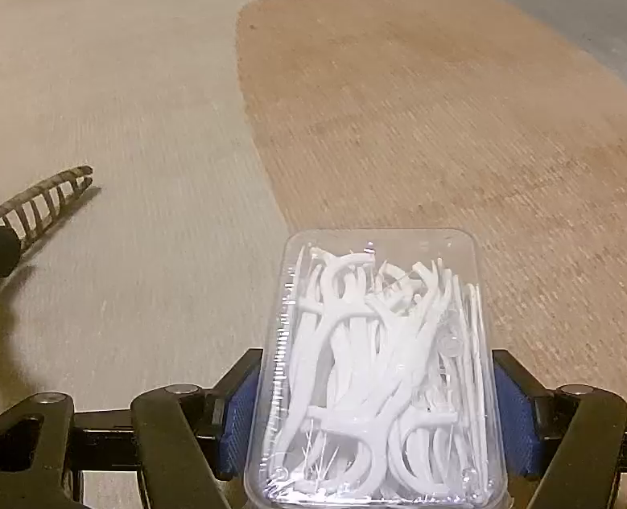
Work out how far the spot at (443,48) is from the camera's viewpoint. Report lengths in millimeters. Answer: Close to 304 millimeters.
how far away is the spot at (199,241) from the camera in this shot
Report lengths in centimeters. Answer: Looks like 21.8 centimeters.
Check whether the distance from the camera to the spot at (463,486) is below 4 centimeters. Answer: No.
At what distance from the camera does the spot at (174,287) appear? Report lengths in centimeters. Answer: Estimated at 20.3 centimeters.
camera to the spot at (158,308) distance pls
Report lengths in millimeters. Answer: It's roughly 197 millimeters from the lens.
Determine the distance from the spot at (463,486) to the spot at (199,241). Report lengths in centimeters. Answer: Just about 14.2 centimeters.
